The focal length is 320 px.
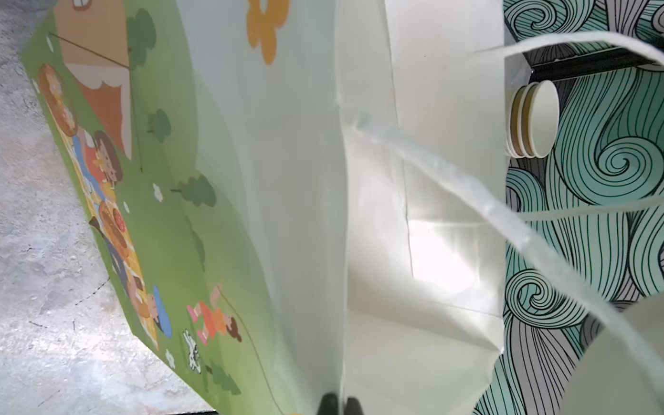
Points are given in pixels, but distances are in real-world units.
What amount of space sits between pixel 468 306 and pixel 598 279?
601 mm

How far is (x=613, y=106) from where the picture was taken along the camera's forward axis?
0.690 metres

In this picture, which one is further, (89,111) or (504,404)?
(504,404)

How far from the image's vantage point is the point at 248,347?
0.427 feet

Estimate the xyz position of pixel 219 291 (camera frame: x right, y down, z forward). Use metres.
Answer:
(-0.048, 0.034, 0.136)

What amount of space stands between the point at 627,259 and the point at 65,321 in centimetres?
85.6

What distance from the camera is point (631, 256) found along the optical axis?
60.0 centimetres

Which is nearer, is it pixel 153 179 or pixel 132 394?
pixel 153 179

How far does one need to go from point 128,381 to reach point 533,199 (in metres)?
0.824

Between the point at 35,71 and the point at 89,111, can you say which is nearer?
the point at 89,111

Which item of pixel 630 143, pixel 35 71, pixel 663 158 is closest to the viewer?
pixel 35 71

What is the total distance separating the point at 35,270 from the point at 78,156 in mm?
98

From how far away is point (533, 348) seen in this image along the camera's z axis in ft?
2.202

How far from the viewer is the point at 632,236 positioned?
607 mm

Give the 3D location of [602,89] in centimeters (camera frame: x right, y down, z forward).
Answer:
(59.5, -24.0, 71.3)

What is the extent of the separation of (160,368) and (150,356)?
17 millimetres

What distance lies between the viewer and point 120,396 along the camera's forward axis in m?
0.287

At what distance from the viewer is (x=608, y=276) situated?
61.5 centimetres

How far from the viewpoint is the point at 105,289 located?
27.5cm

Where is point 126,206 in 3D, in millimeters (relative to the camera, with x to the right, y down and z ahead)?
(-119, 0, 188)

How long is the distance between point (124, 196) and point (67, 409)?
210 millimetres

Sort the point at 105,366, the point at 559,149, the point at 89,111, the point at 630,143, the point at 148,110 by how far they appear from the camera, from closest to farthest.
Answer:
the point at 148,110 → the point at 89,111 → the point at 105,366 → the point at 630,143 → the point at 559,149

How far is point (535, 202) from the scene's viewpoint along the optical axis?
2.449ft
